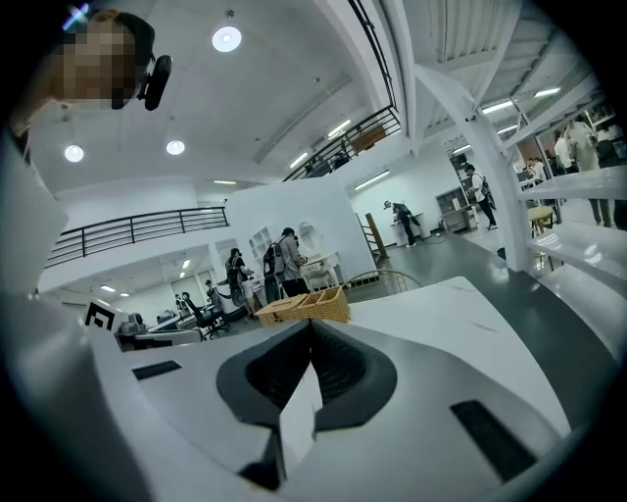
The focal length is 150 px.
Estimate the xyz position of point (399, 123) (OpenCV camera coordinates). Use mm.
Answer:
(2277, -3335, 2909)

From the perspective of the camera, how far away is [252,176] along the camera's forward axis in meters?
6.27

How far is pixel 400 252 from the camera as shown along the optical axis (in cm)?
352.2

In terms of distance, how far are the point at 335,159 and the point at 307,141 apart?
12.218 ft

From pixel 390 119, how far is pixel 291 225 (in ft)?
13.56

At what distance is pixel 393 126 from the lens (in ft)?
10.31

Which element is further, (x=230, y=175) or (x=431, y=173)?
(x=230, y=175)

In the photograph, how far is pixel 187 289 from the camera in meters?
6.57

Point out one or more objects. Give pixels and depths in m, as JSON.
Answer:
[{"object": "basket", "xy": [306, 307], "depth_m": 0.430}]

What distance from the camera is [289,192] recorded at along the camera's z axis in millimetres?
3140

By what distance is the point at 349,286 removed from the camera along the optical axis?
2.73m

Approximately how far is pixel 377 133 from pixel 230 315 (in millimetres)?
6115

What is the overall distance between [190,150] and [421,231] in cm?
839.1

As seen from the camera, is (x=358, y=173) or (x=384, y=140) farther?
(x=358, y=173)

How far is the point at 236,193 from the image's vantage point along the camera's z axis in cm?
413.7

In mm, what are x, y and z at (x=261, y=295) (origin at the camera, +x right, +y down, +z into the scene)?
(-1329, 1201, 3514)

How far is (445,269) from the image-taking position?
1.69 metres

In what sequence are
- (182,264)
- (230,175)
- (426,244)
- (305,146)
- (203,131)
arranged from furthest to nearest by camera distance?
(305,146) → (230,175) → (182,264) → (203,131) → (426,244)
